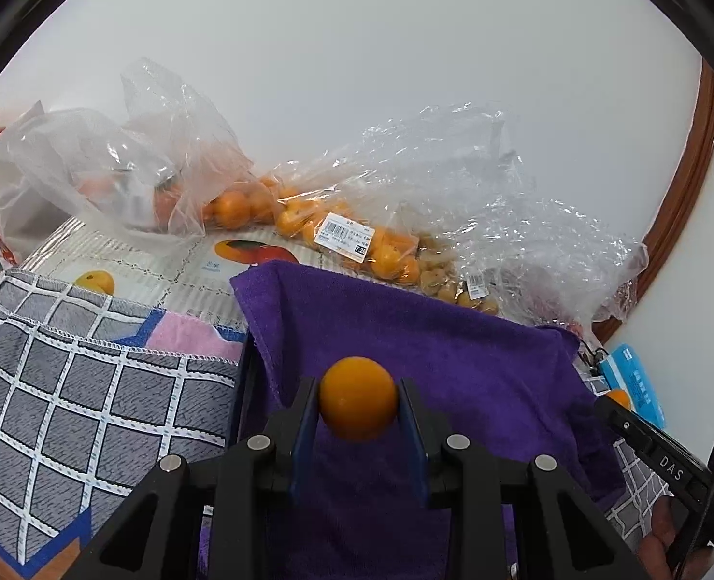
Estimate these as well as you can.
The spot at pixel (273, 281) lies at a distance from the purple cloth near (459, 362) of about 17.1 centimeters.
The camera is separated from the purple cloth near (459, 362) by 24.8 centimeters.
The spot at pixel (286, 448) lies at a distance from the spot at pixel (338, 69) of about 36.9 centimeters.
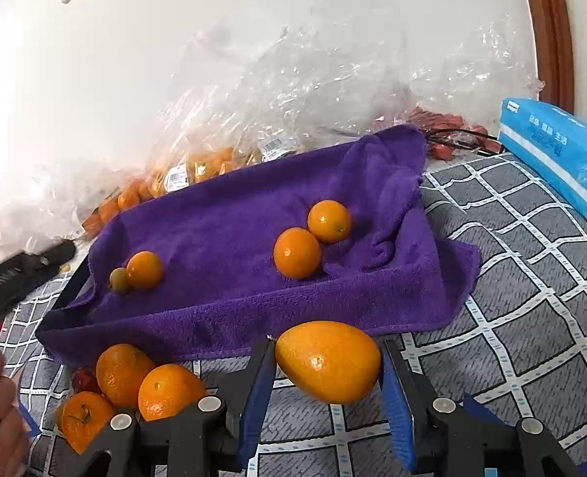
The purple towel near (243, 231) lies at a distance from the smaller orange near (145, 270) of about 9.7 centimeters.
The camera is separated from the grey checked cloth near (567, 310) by 10.2 centimeters.
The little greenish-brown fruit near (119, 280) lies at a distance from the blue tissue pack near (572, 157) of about 40.4 centimeters.
